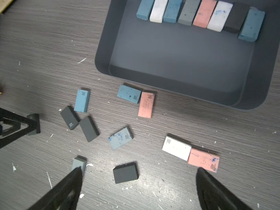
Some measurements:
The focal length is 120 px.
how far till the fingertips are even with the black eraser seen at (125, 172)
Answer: 8.1 cm
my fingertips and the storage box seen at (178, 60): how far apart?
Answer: 19.4 cm
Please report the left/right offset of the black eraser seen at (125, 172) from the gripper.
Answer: Left 3.3 cm
